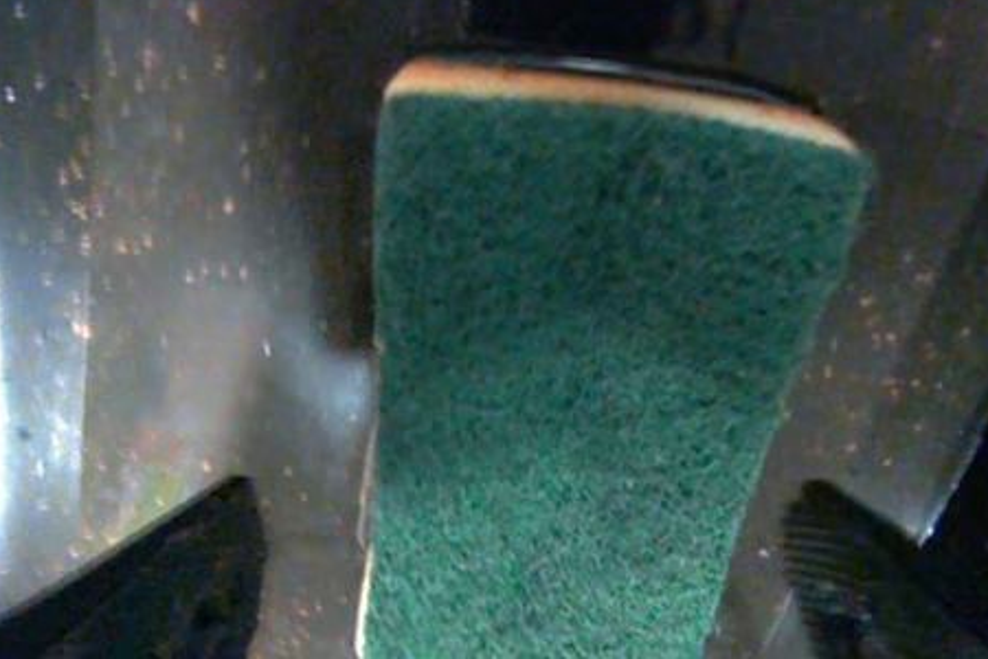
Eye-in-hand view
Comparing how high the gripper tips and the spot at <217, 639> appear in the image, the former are higher.
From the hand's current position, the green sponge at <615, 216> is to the right.
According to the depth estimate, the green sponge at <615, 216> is 0.08 metres from the camera.
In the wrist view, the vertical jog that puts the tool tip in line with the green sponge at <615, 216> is 0.04 metres up.
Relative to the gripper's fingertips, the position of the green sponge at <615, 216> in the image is higher.
